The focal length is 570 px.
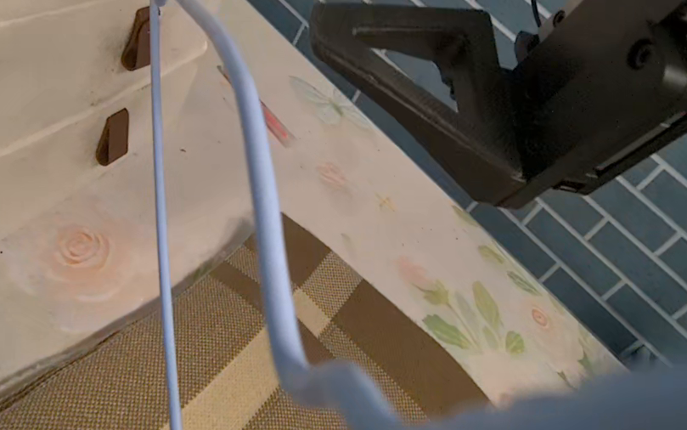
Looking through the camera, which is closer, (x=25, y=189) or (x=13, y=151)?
(x=13, y=151)

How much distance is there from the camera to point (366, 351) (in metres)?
0.415

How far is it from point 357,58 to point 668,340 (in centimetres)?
68.8

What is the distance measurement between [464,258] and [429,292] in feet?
0.294

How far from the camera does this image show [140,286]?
0.378 metres

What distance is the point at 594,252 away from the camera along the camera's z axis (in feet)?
2.292

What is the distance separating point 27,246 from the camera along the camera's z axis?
35.1 cm

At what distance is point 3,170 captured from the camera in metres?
0.306

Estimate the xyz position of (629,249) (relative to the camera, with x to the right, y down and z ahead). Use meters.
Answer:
(0.332, 0.036, 0.679)

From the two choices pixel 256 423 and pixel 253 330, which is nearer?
pixel 256 423

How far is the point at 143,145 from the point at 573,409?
1.439 ft

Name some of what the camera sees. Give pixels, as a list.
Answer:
- light blue wire hanger (261, 172)

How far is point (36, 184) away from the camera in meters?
0.343

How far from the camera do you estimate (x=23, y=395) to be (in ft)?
0.947

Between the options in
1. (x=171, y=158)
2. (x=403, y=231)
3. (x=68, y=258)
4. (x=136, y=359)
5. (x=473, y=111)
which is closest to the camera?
(x=473, y=111)

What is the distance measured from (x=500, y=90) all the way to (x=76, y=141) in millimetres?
286

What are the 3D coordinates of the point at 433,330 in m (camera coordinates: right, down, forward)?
(0.079, 0.095, 0.518)

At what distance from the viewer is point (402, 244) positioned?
0.578m
